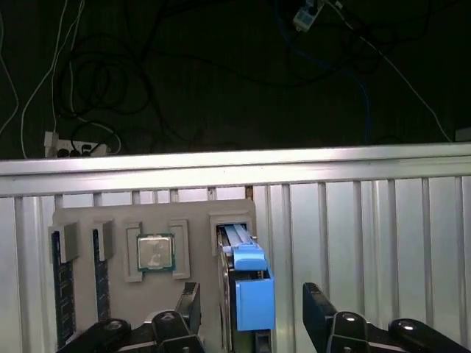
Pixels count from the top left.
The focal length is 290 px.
[request] If you stood opposite the camera facing the lens, which side is the processor chip seen at x=155, y=252 on, left or right? Return JSON.
[reply] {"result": "right"}
[request] Relative to the disk, does the processor chip seen at x=155, y=252 belong to the foreground or the background of the shot? Return JSON.
[reply] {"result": "the background"}
[request] Suppose wrapping paper unrolled sideways across the frame reached the processor chip seen at x=155, y=252 first and the disk second. Which edge, left or right, did it start at? Return JSON.
[reply] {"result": "left"}
